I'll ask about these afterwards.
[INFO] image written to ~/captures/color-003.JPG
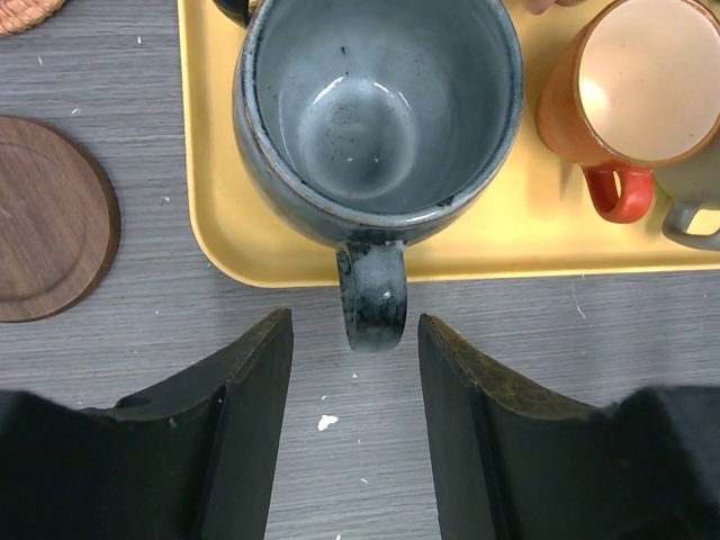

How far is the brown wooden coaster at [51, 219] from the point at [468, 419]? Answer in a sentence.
The 3D distance between the brown wooden coaster at [51, 219] and the point at [468, 419] comes to 20 cm.
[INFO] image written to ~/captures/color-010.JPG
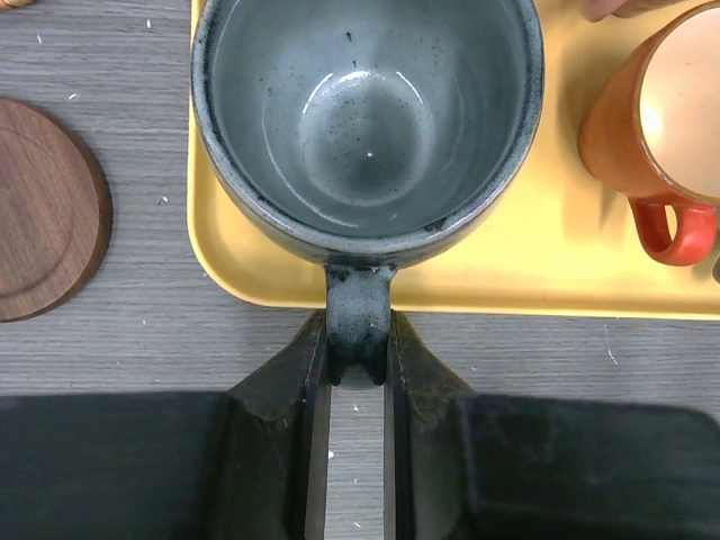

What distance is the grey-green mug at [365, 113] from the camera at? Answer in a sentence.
The grey-green mug at [365, 113] is at a depth of 13 cm.
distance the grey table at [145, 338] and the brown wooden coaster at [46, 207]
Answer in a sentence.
The estimated distance from the brown wooden coaster at [46, 207] to the grey table at [145, 338] is 7 cm.
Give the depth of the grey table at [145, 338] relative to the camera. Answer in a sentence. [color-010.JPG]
Looking through the camera, the grey table at [145, 338] is about 19 cm away.
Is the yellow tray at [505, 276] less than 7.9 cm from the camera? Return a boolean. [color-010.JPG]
false
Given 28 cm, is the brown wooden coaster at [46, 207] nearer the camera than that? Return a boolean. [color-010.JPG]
true
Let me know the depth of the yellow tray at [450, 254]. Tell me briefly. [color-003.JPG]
The yellow tray at [450, 254] sits 22 cm from the camera.
